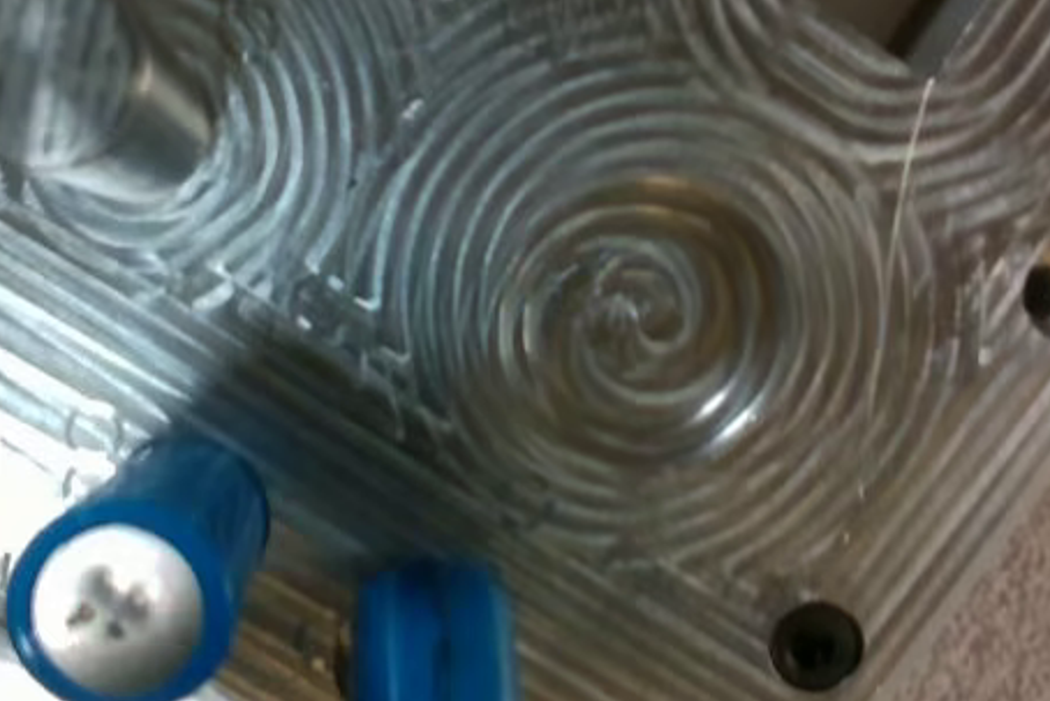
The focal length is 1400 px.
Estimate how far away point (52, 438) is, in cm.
15.9
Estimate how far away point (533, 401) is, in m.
0.158
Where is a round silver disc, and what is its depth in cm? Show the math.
Location: (116, 598)
Opposite edges: (71, 540), (165, 680)
Apparent size = √((165 − 71)² + (680 − 540)²) = 169 px
True size ≈ 1.4 cm
Distance from the camera = focal length × true size ÷ apparent size = 1400 × 1.4 ÷ 169 = 11.6 cm
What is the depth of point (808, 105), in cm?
15.4
